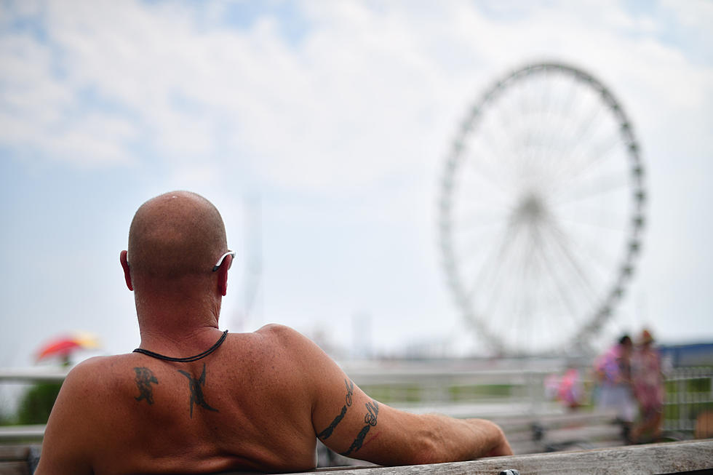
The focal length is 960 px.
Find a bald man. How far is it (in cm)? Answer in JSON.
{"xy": [225, 380], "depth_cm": 158.1}
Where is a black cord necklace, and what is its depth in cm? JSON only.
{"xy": [186, 358], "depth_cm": 159.2}
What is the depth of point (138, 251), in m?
1.596
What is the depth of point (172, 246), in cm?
159.0
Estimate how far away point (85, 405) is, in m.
1.506
